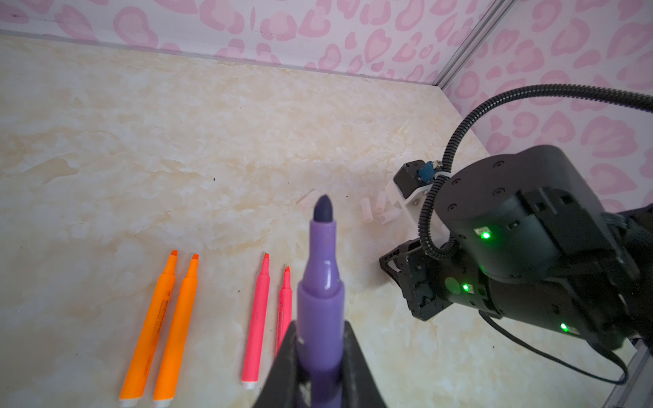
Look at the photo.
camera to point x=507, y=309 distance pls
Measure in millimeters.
around 173 millimeters
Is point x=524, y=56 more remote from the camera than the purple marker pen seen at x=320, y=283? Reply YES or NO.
YES
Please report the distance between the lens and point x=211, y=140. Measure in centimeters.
around 34.0 centimeters
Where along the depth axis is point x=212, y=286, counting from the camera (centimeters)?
around 25.0 centimeters
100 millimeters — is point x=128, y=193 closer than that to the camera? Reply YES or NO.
NO
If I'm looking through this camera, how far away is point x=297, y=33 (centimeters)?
around 48.1 centimeters
